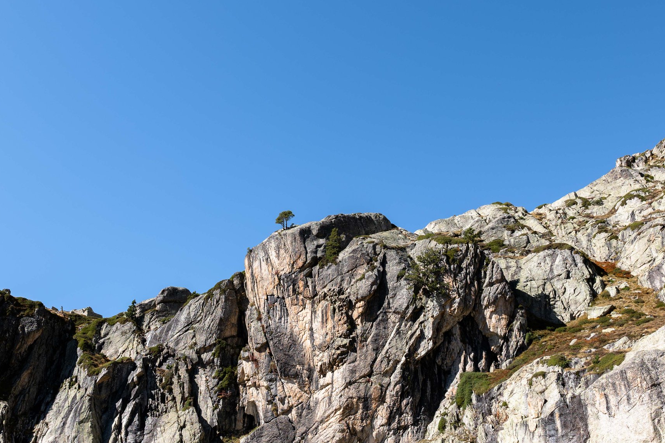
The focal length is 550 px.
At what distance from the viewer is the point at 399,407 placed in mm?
55642

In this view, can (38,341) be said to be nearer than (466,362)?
No

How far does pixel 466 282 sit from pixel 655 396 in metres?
23.3

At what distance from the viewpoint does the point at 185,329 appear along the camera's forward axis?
226 ft

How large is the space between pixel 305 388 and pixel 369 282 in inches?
544

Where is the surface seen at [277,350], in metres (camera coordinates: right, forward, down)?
(-6.44, 63.57, 15.19)

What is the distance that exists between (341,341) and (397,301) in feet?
25.1

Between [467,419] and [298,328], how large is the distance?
21250 mm

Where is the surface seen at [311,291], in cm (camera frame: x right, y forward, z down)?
(-255, 6458, 833)

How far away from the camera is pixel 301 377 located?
2409 inches

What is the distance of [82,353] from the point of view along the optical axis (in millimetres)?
67592

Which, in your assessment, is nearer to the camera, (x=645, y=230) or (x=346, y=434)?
(x=346, y=434)

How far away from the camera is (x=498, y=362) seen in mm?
57860

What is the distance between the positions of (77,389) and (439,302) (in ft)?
140

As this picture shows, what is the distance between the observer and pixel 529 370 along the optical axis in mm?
49531

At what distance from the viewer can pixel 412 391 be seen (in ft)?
185

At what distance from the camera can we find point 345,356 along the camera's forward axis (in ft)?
196

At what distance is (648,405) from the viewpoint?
39785 millimetres

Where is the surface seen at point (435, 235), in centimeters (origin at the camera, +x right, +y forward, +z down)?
(1302, 7055, 192)

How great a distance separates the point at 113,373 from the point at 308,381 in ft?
76.8

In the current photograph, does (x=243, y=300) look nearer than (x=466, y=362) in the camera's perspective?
No
